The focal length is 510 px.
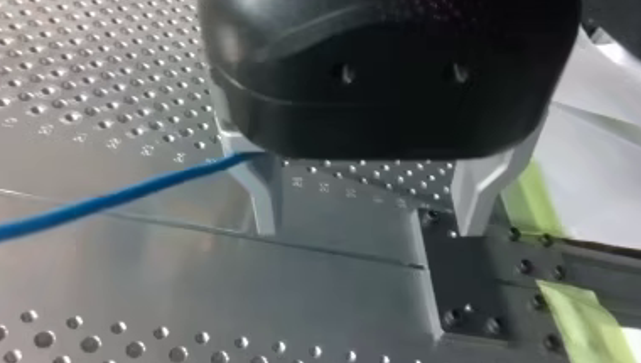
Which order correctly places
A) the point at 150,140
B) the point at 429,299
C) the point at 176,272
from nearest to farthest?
the point at 176,272, the point at 429,299, the point at 150,140

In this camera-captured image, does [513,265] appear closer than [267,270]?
No

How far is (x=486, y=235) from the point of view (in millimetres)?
379

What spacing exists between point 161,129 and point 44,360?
0.168m

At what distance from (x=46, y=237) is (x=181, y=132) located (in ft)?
0.383

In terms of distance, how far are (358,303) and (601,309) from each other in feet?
0.609

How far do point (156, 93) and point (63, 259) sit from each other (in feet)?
0.491

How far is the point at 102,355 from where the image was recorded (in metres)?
0.239

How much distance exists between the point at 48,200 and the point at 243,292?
11.9 cm

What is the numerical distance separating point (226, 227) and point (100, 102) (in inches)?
5.03

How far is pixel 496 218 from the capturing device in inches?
15.63

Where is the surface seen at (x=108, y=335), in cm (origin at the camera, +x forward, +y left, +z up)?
(24.6, 10.1, -7.3)

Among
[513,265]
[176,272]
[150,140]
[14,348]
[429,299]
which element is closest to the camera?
[14,348]

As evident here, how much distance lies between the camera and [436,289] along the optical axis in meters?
0.323

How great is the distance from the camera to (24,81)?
342 millimetres

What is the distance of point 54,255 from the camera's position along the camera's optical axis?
10.46 inches

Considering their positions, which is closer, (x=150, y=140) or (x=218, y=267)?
(x=218, y=267)

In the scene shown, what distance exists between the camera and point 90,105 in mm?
346

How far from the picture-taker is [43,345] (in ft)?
0.768

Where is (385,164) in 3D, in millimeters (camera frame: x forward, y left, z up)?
(400, -51, 13)

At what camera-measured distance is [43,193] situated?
0.289m

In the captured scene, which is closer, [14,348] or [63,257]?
[14,348]

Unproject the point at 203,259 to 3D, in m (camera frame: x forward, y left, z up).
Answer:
(0.291, 0.067, -0.044)
